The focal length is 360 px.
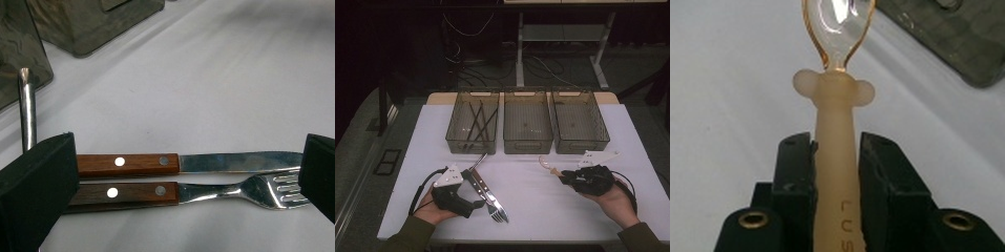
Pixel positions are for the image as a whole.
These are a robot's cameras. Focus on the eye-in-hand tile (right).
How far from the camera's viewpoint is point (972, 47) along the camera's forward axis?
0.197 metres

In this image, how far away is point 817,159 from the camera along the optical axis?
9.0 centimetres

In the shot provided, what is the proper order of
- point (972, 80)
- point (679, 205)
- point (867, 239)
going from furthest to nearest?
point (972, 80), point (679, 205), point (867, 239)

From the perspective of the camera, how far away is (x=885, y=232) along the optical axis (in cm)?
7.2

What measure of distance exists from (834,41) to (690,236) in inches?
4.31

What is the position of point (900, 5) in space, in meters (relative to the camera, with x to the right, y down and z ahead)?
(0.037, -0.071, 0.222)

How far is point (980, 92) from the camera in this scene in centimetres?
21.0

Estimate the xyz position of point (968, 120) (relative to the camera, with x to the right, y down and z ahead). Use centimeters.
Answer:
(6.9, -0.3, 20.0)

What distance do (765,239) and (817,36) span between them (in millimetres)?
70

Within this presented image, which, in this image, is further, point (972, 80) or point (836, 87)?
point (972, 80)

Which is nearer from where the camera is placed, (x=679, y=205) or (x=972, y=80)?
(x=679, y=205)

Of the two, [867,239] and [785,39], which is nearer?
[867,239]

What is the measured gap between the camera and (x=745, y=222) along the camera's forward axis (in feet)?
0.216

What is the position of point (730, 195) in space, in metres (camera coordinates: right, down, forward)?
(-0.051, 0.033, 0.168)

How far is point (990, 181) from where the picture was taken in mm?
182

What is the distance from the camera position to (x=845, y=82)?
97mm

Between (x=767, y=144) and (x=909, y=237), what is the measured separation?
0.123m

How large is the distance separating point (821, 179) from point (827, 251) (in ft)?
0.056

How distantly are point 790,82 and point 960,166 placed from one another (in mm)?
100

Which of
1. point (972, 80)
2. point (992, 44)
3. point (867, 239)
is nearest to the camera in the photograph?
point (867, 239)

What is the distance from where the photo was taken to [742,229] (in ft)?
0.208

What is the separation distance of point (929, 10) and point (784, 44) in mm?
85

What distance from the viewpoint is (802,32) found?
0.748 ft
